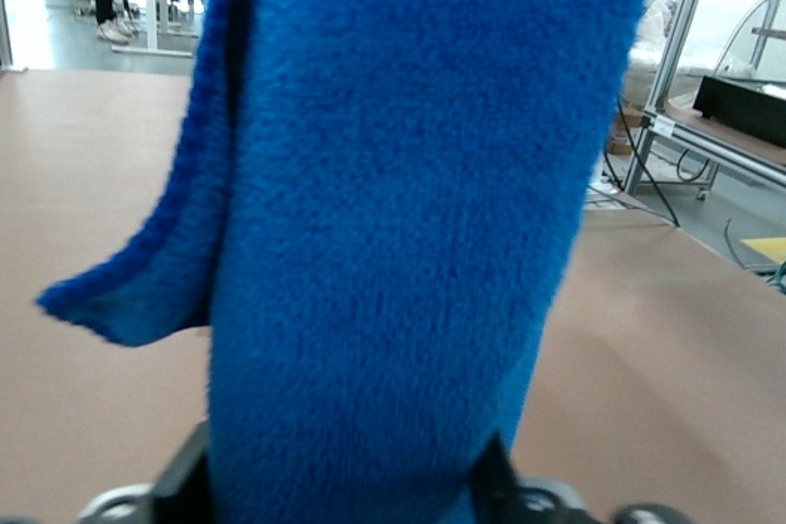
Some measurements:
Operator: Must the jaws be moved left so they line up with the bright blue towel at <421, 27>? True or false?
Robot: false
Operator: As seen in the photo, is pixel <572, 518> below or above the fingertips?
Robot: below
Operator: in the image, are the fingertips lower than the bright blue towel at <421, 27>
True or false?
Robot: true
